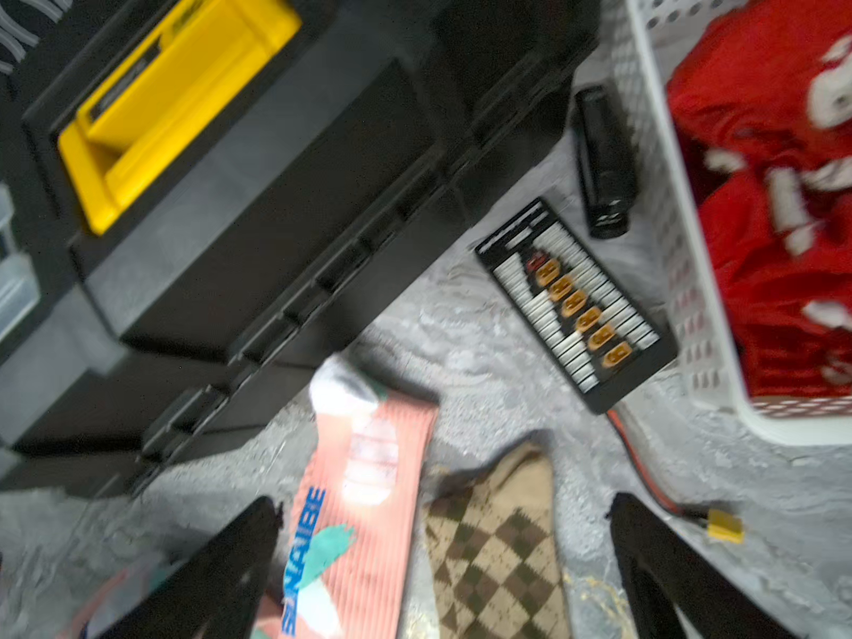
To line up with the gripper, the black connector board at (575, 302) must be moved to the left in this image.
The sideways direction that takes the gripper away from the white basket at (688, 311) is left.
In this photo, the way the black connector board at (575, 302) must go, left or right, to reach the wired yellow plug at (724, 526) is right.
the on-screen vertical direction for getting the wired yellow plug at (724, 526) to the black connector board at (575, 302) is up
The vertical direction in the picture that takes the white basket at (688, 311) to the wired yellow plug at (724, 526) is down.
